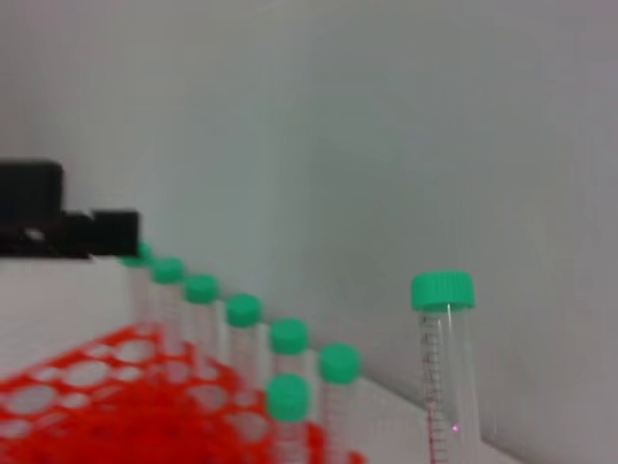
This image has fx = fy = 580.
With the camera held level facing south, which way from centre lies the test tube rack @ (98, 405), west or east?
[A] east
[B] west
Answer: A
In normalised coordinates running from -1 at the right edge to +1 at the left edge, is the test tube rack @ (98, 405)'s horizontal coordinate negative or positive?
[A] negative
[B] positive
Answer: B
